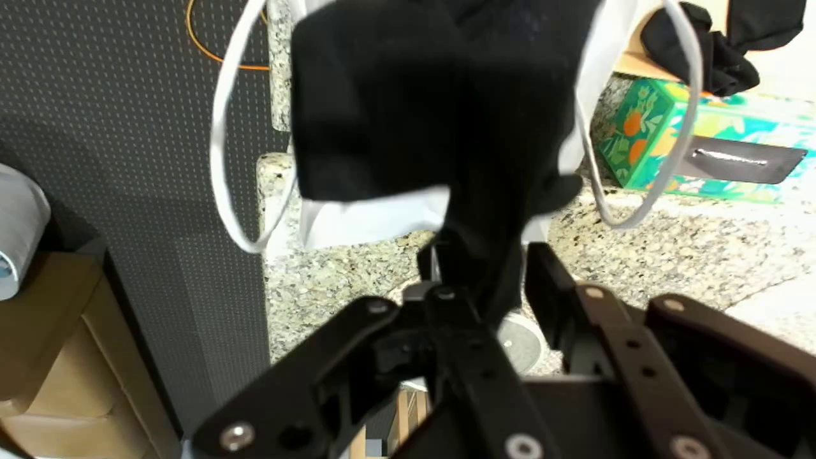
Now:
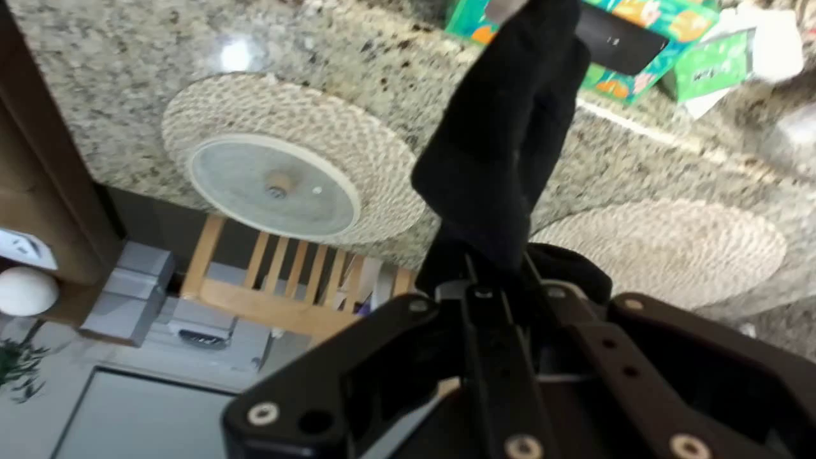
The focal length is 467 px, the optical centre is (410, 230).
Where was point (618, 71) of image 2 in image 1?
[767, 183]
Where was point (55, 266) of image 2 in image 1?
out of view
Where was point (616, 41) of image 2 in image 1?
[764, 162]
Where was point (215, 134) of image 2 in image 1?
hidden
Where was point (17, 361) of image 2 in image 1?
out of view
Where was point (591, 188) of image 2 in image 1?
[752, 278]
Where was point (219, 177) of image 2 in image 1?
hidden
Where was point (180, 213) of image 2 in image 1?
hidden
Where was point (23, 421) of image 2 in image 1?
out of view
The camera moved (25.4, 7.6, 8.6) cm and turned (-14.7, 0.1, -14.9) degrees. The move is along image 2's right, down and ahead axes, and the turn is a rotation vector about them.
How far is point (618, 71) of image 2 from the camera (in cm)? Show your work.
Same point in image 1: (767, 183)
Lens distortion: small
With the camera's turn undone = (767, 183) rotated by (14.7, -0.1, 14.9) degrees = (794, 157)
Disparity in x = 794 - 618 = 176 px
Pixels from centre = 794 - 410 = 384 px
Depth = (focal length * move right - pixels from centre * move ahead) / disparity = (467 * 25.4 - 384 * 8.6) / 176 = (11861.8 - 3302.4) / 176 = 8559.4 / 176 = 48.6 cm
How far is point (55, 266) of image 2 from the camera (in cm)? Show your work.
Same point in image 1: out of view, so can't triangulate
Depth ~ 265.7 cm
